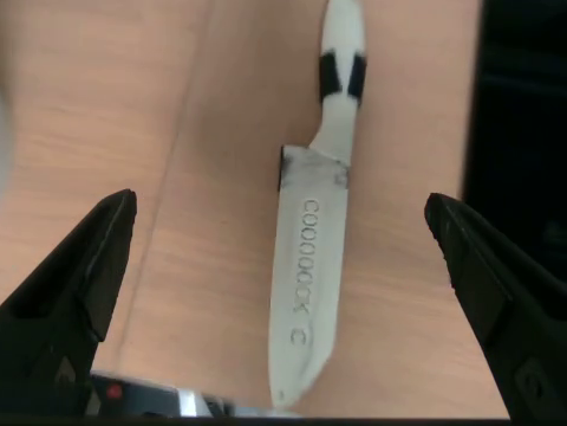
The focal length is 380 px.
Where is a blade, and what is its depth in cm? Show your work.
Pixel: (308, 253)
Edges: (279, 199), (346, 207)
Size in pixels = sqrt((346 - 279)**2 + (207 - 199)**2) = 67 px
Physical size ~ 4.2 cm
Depth = focal length * physical size / size in pixels = 380 * 4.2 / 67 = 23.8 cm
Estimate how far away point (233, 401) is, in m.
0.23
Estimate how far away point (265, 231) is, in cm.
24.8
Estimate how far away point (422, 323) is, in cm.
23.4
